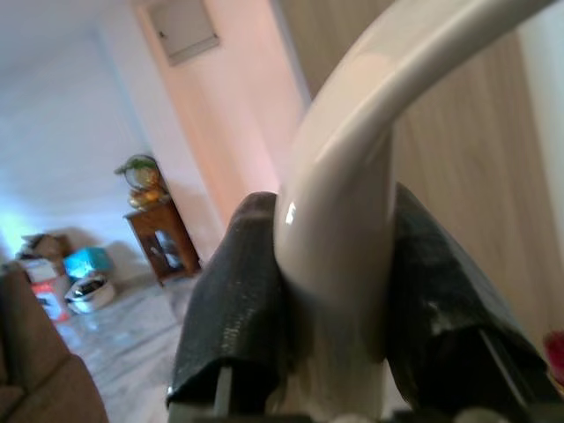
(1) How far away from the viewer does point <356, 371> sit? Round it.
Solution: I'd say 7 cm.
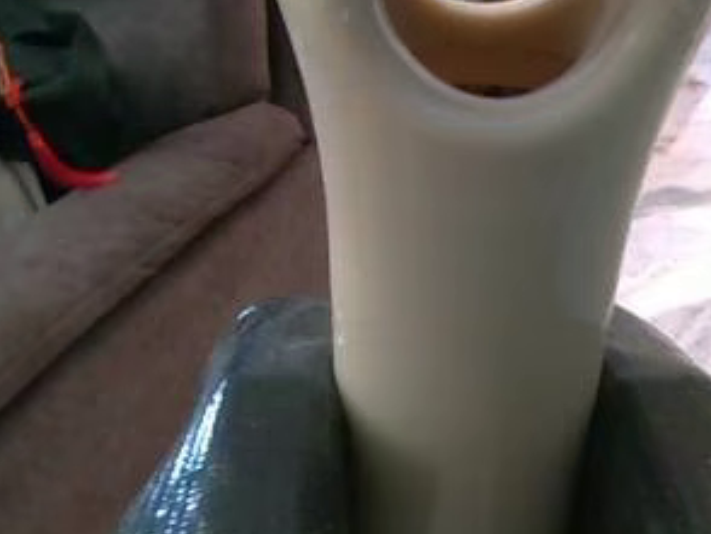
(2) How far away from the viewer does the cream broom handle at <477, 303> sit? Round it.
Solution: I'd say 7 cm.
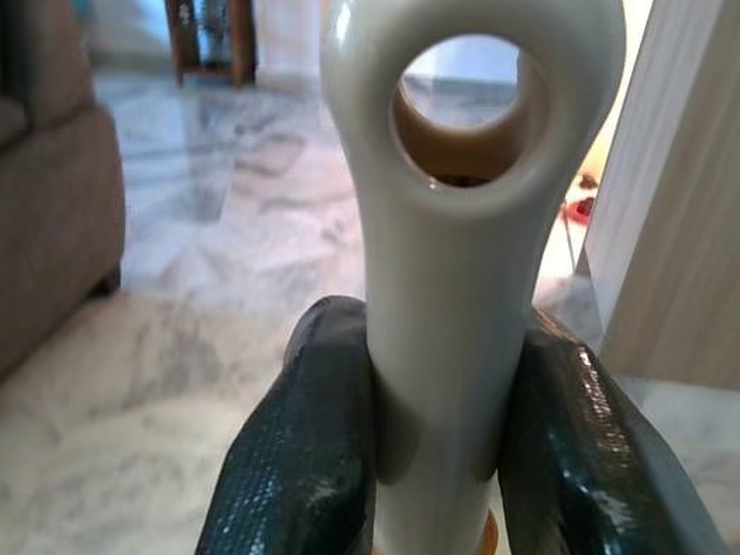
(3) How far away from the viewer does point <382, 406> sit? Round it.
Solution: I'd say 8 cm.
